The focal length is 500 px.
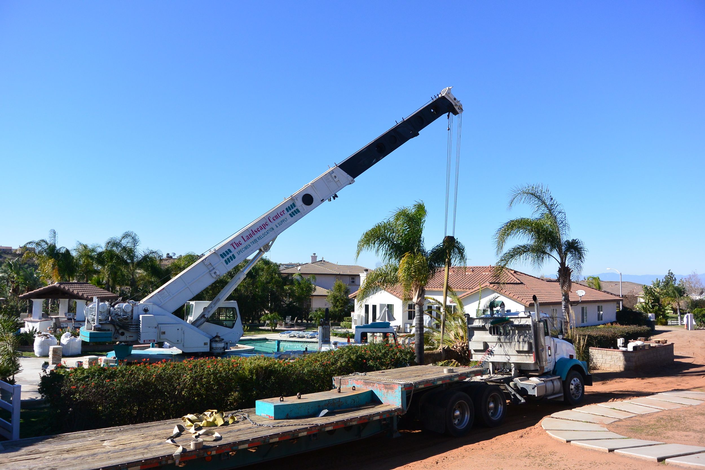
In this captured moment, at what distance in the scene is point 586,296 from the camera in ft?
118

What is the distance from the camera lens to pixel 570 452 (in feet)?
28.3

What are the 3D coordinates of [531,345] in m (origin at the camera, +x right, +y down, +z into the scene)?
(4.60, 2.83, 12.72)

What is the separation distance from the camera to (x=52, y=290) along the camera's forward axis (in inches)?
1101

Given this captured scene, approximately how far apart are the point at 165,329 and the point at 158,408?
8.17 meters

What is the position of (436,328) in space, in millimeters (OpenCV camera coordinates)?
(3563, 3951, 20969)

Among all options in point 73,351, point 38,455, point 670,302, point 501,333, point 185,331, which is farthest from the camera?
point 670,302

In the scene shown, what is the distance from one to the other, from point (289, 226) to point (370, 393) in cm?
941

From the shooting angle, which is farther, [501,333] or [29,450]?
[501,333]

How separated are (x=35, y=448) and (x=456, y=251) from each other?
43.8 ft

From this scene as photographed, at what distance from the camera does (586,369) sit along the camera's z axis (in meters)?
14.3

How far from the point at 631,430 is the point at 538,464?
125 inches

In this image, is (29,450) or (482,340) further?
(482,340)

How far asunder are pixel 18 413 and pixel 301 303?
40402 millimetres

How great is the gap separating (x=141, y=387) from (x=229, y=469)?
2.96 metres

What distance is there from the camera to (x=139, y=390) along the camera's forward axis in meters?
9.30

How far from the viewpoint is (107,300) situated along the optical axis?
27969 mm

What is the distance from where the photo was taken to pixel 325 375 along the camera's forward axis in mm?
11906

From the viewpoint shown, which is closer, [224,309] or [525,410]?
[525,410]

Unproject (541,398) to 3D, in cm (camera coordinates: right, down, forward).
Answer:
(533, 463, 1401)

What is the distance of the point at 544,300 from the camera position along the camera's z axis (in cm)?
2978

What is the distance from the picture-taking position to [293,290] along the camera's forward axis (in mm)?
47031

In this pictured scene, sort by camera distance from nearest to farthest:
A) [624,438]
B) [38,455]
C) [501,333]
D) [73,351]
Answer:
[38,455], [624,438], [501,333], [73,351]
